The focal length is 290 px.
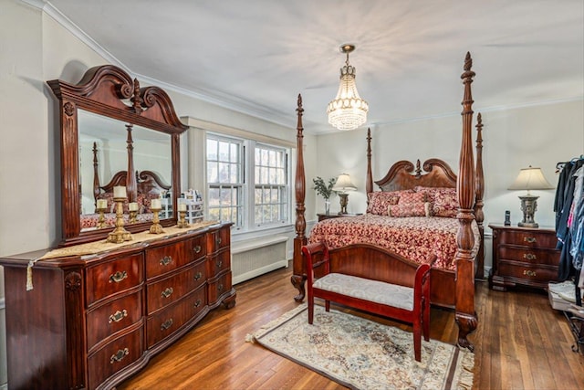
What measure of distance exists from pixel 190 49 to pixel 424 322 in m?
3.02

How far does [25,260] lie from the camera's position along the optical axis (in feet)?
5.15

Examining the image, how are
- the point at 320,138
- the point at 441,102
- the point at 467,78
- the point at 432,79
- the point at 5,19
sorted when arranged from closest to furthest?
the point at 5,19 → the point at 467,78 → the point at 432,79 → the point at 441,102 → the point at 320,138

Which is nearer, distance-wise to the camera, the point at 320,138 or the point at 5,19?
the point at 5,19

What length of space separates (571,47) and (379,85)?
162cm

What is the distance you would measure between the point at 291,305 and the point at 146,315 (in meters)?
1.57

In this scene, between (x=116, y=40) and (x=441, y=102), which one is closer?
(x=116, y=40)

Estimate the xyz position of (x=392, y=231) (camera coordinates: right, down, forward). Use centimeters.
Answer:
(101, 36, 291)

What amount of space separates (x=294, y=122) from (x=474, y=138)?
285 centimetres

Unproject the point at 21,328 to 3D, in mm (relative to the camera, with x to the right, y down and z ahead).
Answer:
(-1567, 771, 1685)

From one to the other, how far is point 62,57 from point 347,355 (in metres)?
3.03

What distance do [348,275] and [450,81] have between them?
2.40 metres

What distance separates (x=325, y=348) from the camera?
7.68ft

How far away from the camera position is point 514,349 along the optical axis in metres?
2.31

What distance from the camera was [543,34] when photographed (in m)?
2.23

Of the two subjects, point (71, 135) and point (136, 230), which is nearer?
point (71, 135)

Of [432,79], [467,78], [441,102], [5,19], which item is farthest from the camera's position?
[441,102]

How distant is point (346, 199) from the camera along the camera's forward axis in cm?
523

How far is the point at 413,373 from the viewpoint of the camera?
2.02 meters

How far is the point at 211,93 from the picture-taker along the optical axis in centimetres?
356

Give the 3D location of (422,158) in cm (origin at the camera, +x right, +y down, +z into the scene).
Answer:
(216, -60, 480)

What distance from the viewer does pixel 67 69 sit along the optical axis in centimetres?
212

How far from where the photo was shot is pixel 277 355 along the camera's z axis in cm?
226
